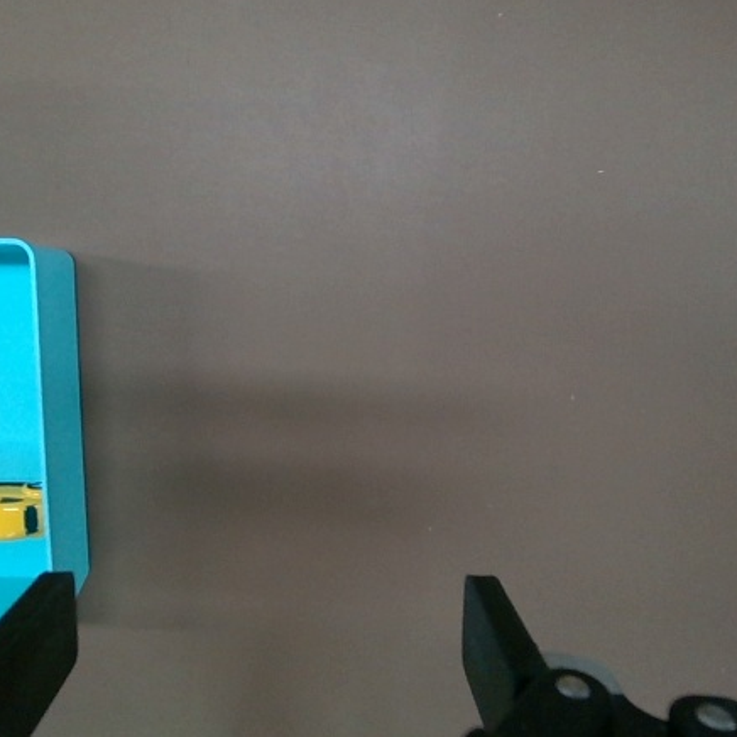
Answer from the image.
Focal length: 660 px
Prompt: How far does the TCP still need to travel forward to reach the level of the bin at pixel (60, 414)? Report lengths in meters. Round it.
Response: 0.36 meters

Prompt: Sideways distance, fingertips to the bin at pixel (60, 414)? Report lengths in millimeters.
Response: Left by 194 millimeters

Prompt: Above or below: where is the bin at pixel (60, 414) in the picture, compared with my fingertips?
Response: Above

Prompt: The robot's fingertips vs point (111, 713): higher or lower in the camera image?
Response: Higher

